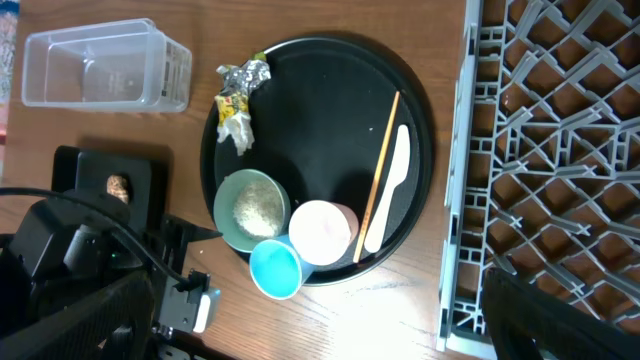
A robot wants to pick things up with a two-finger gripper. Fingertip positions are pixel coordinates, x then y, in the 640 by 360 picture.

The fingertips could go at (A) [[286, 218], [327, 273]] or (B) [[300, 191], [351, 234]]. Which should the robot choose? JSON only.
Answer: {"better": "A", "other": "finger_hits_object"}

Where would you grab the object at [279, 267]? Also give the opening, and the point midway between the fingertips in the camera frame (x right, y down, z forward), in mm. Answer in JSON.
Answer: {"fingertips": [[271, 231], [319, 274]], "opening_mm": 86, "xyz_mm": [-29, 96, 424]}

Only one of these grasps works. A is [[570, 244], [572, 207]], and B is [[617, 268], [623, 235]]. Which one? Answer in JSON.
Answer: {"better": "A", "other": "misses"}

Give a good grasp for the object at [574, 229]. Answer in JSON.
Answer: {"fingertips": [[569, 242], [576, 211]]}

